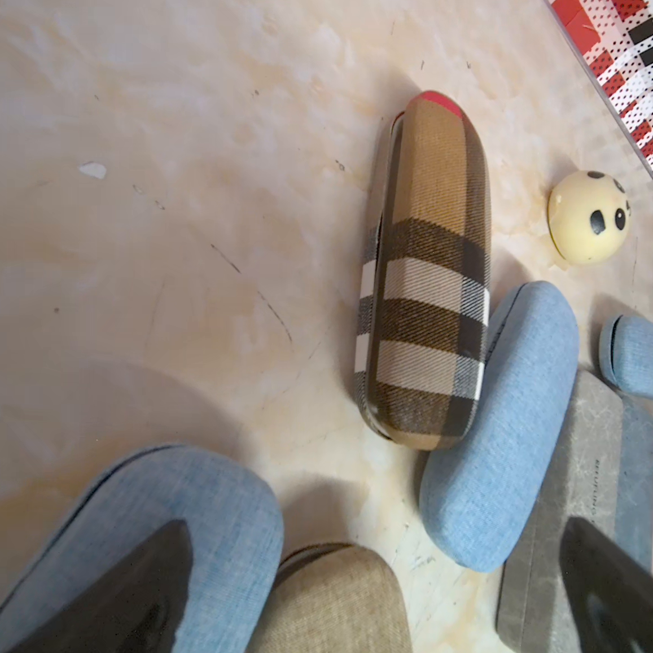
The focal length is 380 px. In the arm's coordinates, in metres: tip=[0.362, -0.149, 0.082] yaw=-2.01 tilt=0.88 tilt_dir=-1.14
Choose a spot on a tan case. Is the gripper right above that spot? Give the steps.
Tan case: pixel (336, 604)
Going straight down, the gripper lands at: (264, 484)
Gap right in the picture ≈ 0.013 m
Gap up in the picture ≈ -0.032 m
Picture right, in the arm's axes = (cos(yaw), sin(yaw)) = (cos(-2.01), sin(-2.01)) = (-0.425, -0.905)
Picture up, in the arm's axes = (-sin(yaw), cos(yaw)) = (0.905, -0.425)
Move = gap right · picture right + gap up · picture up = 0.013 · (-0.425, -0.905) + (-0.032) · (0.905, -0.425) = (-0.034, 0.002) m
New position = tip + move = (0.362, -0.149) + (-0.034, 0.002) = (0.328, -0.147) m
Length of the move = √((-0.034)² + 0.002²) = 0.034 m
Lined up (within 0.02 m)? 0.034 ≥ 0.02, so no
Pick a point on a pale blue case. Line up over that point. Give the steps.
Pale blue case: pixel (224, 533)
Going straight down, the gripper lands at: (264, 484)
Gap right in the picture ≈ -0.025 m
Gap up in the picture ≈ -0.004 m
Picture right, in the arm's axes = (cos(yaw), sin(yaw)) = (cos(-2.01), sin(-2.01)) = (-0.425, -0.905)
Picture up, in the arm's axes = (-sin(yaw), cos(yaw)) = (0.905, -0.425)
Move = gap right · picture right + gap up · picture up = -0.025 · (-0.425, -0.905) + (-0.004) · (0.905, -0.425) = (0.007, 0.024) m
New position = tip + move = (0.362, -0.149) + (0.007, 0.024) = (0.369, -0.125) m
Length of the move = √(0.007² + 0.024²) = 0.025 m
Lined up before moving (within 0.02 m)? 0.025 ≥ 0.02, so no
